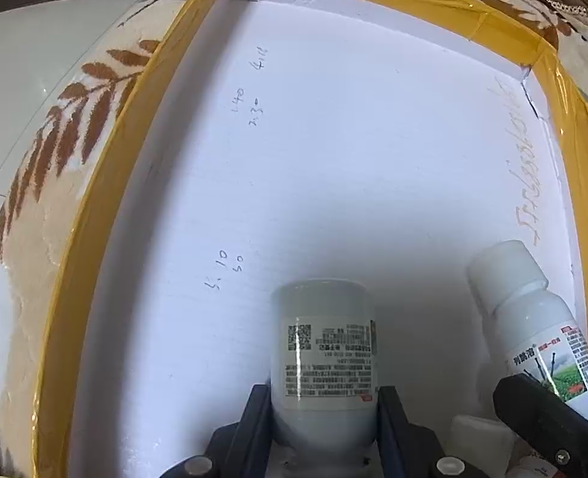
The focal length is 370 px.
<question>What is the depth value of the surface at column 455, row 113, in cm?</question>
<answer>Around 19.3 cm</answer>
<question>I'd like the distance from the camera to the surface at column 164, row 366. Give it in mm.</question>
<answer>Around 122 mm</answer>
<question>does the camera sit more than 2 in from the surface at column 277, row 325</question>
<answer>Yep</answer>
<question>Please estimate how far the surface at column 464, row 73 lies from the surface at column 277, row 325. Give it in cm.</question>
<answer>Around 20.7 cm</answer>
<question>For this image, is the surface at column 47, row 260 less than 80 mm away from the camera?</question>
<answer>Nope</answer>
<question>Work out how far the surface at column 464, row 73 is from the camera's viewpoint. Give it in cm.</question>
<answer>Around 21.1 cm</answer>
